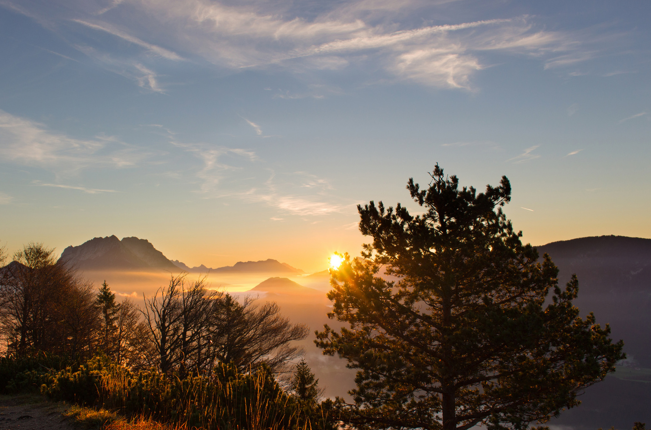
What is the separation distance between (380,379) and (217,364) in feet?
29.4

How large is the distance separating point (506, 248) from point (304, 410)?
1216 centimetres

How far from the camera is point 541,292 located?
52.2 feet

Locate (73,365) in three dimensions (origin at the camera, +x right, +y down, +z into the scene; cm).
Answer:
(-724, 434, 1037)

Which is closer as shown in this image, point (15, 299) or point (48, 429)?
point (48, 429)

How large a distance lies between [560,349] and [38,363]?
18331mm

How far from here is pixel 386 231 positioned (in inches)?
693

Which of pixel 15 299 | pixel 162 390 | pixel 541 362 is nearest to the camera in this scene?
pixel 162 390

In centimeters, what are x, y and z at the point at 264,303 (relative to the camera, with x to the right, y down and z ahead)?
(-649, 947, 3920)

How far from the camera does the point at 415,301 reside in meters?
16.5

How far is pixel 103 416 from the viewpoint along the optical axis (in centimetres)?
629

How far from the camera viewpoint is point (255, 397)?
6.66 meters

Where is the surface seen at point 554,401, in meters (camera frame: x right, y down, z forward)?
(7.71, 6.35, 12.91)

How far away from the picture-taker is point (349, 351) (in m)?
15.6

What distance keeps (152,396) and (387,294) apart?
11.2m

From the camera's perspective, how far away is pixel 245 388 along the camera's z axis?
22.5 feet

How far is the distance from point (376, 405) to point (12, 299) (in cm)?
2945

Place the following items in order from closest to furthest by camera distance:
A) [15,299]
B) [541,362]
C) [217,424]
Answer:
[217,424]
[541,362]
[15,299]

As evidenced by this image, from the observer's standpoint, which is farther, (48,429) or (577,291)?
(577,291)

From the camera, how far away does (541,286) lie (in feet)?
51.3

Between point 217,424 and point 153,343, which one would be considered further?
point 153,343

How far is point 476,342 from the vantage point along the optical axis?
13989 millimetres

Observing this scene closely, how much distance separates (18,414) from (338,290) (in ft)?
40.4
